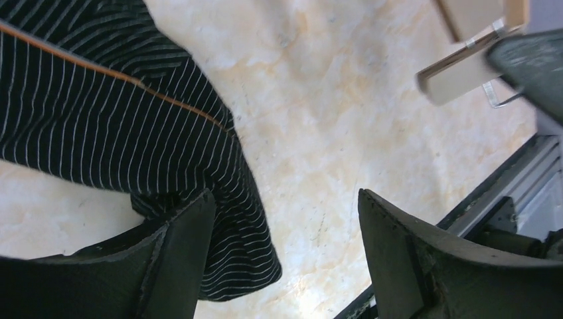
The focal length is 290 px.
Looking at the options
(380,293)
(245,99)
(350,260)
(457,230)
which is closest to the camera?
(380,293)

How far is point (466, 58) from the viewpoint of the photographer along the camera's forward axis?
16.1 cm

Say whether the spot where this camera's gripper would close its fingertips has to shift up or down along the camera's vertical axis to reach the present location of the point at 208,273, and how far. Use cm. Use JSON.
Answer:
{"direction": "down", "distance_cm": 5.6}

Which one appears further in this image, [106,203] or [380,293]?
[106,203]

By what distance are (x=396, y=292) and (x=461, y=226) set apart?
1.189 ft

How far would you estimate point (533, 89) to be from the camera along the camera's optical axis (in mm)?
159

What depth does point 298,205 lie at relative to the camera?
0.26 metres

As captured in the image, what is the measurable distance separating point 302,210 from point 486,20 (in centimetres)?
18.7

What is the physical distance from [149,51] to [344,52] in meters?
0.17

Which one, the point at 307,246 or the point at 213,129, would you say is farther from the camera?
the point at 307,246

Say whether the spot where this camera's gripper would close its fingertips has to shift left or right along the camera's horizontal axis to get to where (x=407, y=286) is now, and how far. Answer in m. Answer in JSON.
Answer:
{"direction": "right", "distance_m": 0.038}

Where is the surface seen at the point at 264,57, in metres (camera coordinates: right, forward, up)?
(-0.017, 0.231, 0.082)

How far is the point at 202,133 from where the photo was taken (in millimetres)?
176

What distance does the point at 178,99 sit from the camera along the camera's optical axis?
174 millimetres

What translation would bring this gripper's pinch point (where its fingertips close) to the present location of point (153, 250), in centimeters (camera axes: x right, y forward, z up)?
(-3.7, -6.9, -0.6)

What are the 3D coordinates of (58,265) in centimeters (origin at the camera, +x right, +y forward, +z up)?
(-3.7, 4.6, -1.7)

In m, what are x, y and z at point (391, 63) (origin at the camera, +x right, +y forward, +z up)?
(0.112, 0.305, 0.103)

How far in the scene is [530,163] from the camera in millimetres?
495

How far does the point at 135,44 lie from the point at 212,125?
0.206ft

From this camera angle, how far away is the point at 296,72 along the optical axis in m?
0.25

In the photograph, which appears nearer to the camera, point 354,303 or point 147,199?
point 147,199

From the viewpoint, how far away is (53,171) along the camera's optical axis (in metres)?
0.15

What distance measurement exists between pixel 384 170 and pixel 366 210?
0.19m

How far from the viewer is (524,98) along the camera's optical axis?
169 mm

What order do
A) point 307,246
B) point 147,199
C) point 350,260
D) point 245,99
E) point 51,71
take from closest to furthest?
point 51,71
point 147,199
point 245,99
point 307,246
point 350,260

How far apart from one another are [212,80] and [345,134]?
136 mm

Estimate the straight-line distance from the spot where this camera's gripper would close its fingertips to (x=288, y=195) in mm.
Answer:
104
